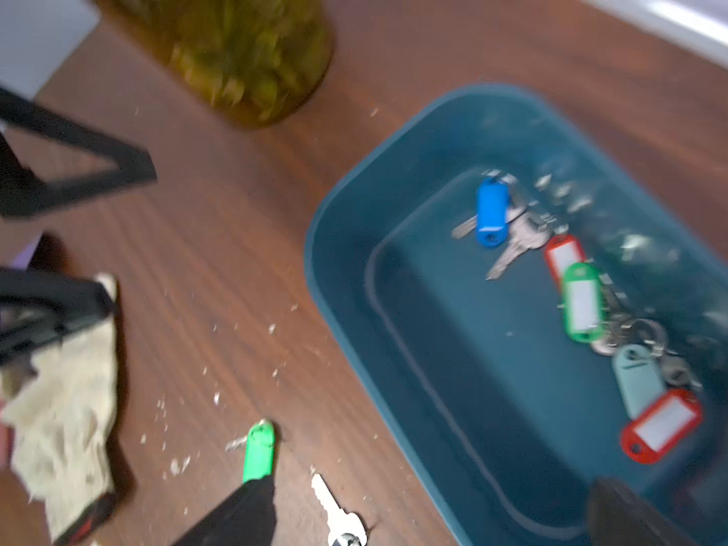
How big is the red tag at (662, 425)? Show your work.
Actual size ≈ 4.8 cm
Edges: (628, 455), (696, 397)
Apparent size = √((696 − 628)² + (455 − 397)²) = 89 px
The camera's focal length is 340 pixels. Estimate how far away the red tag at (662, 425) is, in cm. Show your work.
Distance = focal length × actual size ÷ apparent size = 340 × 4.8 ÷ 89 = 18.3 cm
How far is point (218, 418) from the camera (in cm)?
26.4
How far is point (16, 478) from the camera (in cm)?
29.0
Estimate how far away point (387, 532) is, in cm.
22.0
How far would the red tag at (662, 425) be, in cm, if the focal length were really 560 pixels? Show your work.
Distance = focal length × actual size ÷ apparent size = 560 × 4.8 ÷ 89 = 30.2 cm
